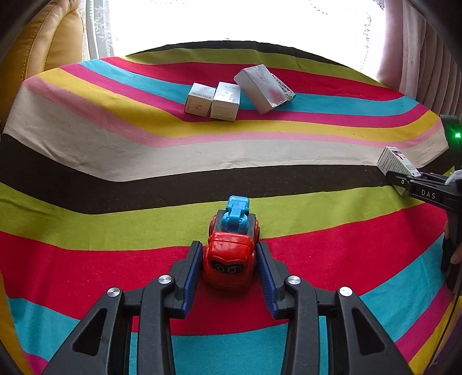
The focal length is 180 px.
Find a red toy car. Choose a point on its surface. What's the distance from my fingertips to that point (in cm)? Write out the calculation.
Where the fingertips would meet: pixel (228, 242), depth ≈ 13.1 cm
Red toy car: pixel (230, 253), depth ≈ 9.6 cm
Ahead = object depth − fingertip depth = 9.6 − 13.1 = -3.5 cm
Right of the fingertips ≈ 0.1 cm
Down from the fingertips ≈ -0.3 cm
Distance = √(ahead² + right² + down²) = √((-3.5)² + 0.1² + (-0.3)²) = 3.5 cm
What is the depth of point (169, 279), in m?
0.08
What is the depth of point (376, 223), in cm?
14.3
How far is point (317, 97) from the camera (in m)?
0.34
